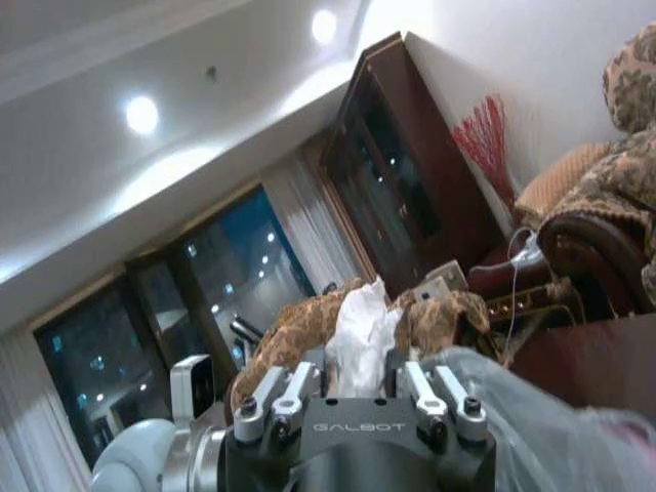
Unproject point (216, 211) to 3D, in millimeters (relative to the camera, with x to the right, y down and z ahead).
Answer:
(-1318, -357, 3848)

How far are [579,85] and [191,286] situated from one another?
11.818ft

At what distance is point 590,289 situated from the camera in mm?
1427

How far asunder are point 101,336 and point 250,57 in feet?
8.172

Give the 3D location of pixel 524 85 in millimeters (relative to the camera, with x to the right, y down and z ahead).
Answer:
(1306, -846, 2230)

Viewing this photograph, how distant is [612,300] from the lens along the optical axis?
132.3 centimetres

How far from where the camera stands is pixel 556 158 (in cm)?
222.8

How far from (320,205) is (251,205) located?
852 mm

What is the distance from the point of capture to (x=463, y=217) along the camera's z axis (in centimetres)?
275.5

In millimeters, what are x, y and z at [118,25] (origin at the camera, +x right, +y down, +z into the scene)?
(-1256, -1010, 1953)

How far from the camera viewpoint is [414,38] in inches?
111.98

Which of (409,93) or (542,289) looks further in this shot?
(409,93)

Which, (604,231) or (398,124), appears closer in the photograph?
(604,231)

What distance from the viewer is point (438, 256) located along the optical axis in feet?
9.724

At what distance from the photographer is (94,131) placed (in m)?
2.230

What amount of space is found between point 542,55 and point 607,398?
6.363 feet

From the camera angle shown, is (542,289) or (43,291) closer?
(542,289)

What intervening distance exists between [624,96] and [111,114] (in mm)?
2927

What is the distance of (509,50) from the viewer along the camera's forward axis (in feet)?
7.300

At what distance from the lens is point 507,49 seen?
87.95 inches

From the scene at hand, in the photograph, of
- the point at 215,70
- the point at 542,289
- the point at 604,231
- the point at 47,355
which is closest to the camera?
the point at 604,231

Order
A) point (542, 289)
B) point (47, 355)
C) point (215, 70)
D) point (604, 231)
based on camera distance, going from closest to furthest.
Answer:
1. point (604, 231)
2. point (542, 289)
3. point (215, 70)
4. point (47, 355)

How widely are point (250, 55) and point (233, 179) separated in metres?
1.149
